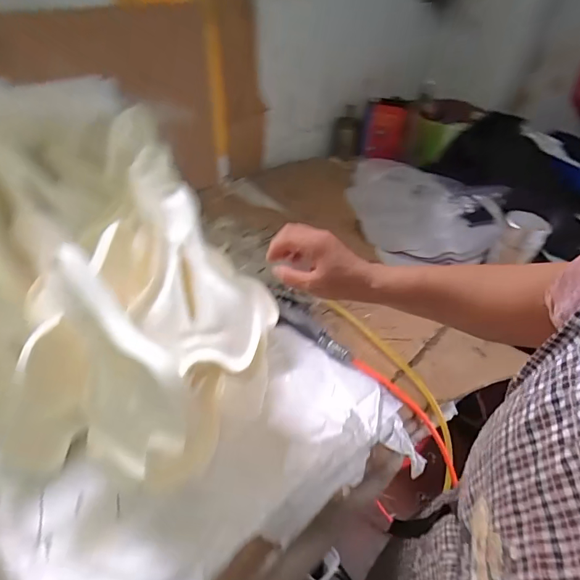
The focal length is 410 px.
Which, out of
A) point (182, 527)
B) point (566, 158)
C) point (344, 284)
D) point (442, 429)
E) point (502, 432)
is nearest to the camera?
point (502, 432)

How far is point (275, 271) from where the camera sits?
1.603ft

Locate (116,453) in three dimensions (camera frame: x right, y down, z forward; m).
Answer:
(-0.198, 0.187, 0.475)

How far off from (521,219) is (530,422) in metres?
0.572

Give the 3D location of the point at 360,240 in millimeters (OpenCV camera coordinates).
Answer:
(168, -116, 983)

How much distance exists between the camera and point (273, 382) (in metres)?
0.665

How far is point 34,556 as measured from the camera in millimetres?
469

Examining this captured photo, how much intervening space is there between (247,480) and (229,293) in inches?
9.69

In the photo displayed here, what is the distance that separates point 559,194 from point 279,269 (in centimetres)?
103.8

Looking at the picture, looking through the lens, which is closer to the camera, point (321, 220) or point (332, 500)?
point (332, 500)

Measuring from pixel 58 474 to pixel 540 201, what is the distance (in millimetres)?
1241

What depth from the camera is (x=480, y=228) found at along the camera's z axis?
0.985 m

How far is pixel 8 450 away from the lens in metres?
0.506

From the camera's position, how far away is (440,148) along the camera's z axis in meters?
1.218

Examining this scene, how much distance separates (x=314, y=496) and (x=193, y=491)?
0.519 feet

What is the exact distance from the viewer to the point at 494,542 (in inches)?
10.17

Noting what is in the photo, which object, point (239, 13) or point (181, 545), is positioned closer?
point (181, 545)

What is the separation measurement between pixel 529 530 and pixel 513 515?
0.014m

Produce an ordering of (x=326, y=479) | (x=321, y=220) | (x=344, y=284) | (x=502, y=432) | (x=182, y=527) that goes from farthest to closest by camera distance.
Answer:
(x=321, y=220) → (x=326, y=479) → (x=182, y=527) → (x=344, y=284) → (x=502, y=432)

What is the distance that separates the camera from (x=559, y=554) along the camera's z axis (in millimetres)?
219

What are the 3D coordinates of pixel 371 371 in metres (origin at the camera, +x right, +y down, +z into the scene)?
(0.135, 0.136, 0.687)

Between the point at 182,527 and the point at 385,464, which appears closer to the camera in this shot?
the point at 182,527

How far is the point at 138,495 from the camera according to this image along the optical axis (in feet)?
1.710
